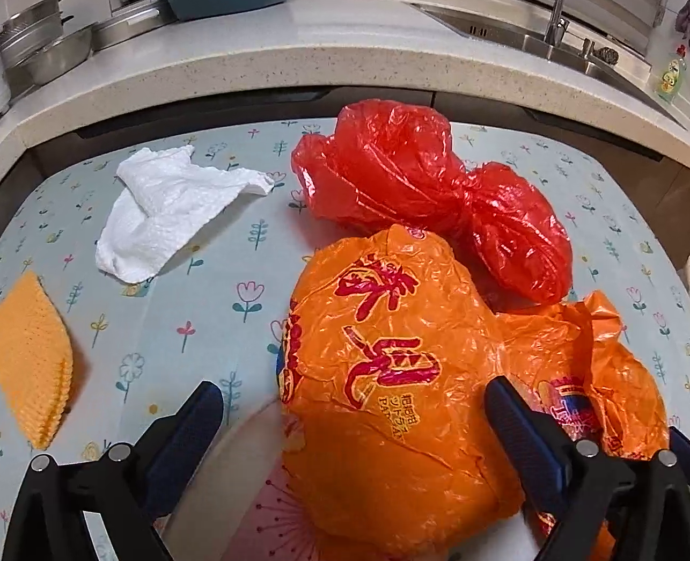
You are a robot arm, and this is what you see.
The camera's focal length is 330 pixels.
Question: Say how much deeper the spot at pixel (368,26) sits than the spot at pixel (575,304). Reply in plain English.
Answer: 6.8 in behind.

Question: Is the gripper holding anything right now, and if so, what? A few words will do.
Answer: Nothing, its jaws are open

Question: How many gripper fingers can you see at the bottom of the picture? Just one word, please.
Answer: Two

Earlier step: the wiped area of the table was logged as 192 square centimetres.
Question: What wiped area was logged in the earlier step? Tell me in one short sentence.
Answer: The logged wiped area was 192 square centimetres.

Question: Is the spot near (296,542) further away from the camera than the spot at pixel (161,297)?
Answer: no

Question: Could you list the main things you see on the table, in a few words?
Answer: Orange bag, red bag, white cloth, orange cloth

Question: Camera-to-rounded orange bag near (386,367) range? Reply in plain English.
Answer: Roughly 4.2 in.

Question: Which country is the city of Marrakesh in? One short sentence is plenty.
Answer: Marrakesh is in Morocco.

